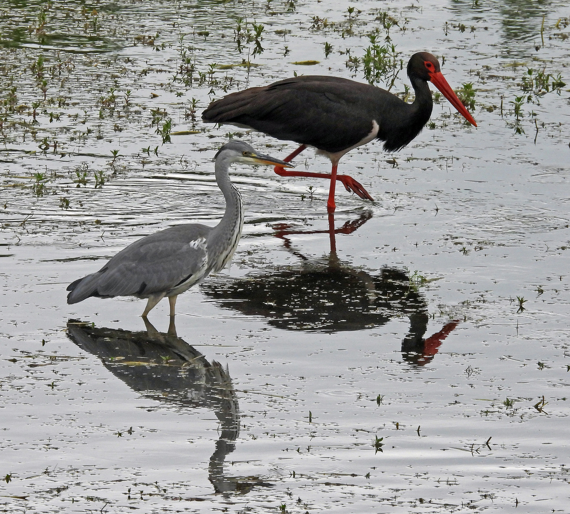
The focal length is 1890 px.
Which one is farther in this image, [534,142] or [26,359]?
[534,142]

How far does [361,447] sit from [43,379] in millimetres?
2277

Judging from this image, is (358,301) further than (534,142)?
No

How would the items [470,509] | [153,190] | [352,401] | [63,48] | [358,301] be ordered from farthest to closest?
[63,48] > [153,190] > [358,301] > [352,401] > [470,509]

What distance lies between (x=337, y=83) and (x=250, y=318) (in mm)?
6010

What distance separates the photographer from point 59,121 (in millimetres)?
21719

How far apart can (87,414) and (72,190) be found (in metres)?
7.94

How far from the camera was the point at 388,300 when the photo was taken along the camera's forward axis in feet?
45.7

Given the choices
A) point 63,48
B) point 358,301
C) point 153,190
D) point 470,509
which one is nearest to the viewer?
point 470,509

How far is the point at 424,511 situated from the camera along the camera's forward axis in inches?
337

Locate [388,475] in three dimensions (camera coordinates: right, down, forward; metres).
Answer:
(0.50, 1.06, 9.19)

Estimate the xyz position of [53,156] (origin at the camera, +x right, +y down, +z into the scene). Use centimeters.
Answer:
(-243, -105, 1978)

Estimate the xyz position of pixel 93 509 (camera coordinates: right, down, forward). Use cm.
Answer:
(-85, 112, 841)

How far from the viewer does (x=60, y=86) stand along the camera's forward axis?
24.1m

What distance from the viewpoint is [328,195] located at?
754 inches

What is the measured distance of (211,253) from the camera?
12891 millimetres

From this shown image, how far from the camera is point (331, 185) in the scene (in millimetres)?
18031

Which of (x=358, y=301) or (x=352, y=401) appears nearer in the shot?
(x=352, y=401)

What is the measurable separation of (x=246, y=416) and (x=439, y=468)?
137 centimetres

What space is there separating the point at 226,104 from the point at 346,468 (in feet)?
32.2

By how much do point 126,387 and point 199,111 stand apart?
12.1 meters

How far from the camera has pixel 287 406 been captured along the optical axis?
34.7 feet

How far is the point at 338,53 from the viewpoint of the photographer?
27.5m
